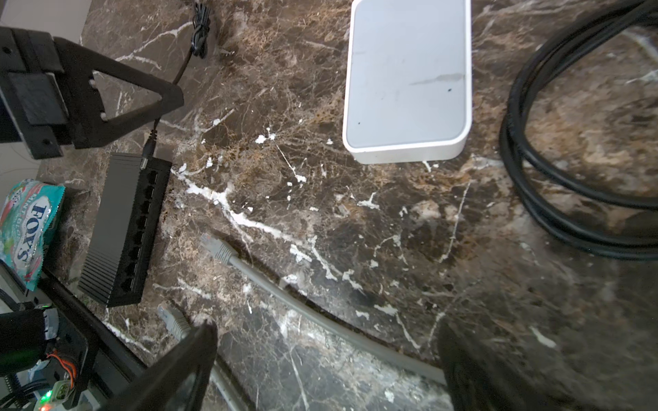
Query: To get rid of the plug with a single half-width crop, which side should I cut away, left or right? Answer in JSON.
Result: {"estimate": "left"}
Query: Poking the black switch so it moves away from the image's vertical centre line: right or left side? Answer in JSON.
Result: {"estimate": "right"}
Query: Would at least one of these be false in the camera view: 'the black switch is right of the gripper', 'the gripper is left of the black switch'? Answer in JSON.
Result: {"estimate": "yes"}
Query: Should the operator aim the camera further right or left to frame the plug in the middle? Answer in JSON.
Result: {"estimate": "left"}
